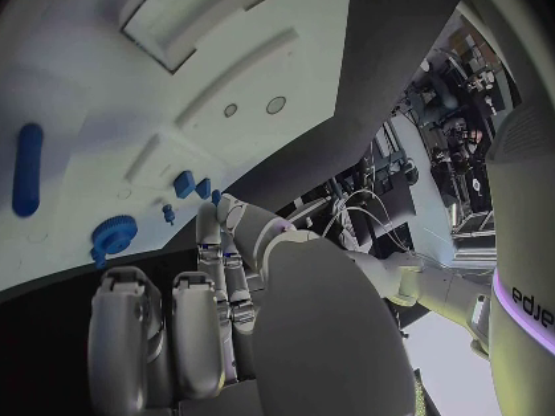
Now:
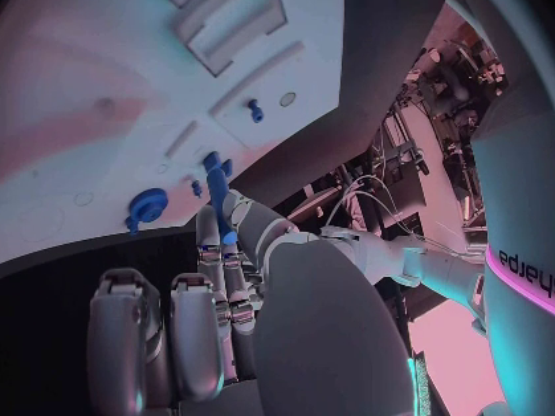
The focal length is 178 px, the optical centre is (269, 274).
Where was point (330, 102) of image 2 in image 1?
[325, 111]
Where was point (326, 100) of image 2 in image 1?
[321, 107]
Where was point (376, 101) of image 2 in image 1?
[374, 110]
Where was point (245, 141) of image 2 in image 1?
[224, 156]
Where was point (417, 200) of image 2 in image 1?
[407, 209]
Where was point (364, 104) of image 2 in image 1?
[361, 113]
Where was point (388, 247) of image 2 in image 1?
[384, 267]
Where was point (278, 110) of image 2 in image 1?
[265, 118]
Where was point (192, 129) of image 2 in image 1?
[155, 144]
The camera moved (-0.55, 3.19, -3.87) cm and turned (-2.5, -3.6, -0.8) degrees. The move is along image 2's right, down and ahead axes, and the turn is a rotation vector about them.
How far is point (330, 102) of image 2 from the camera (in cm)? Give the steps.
In image 1: (325, 111)
Lens distortion: too large to triangulate
Depth ≈ 22.8 cm
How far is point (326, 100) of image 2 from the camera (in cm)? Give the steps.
In image 1: (321, 107)
Lens distortion: too large to triangulate
Depth ≈ 21.7 cm
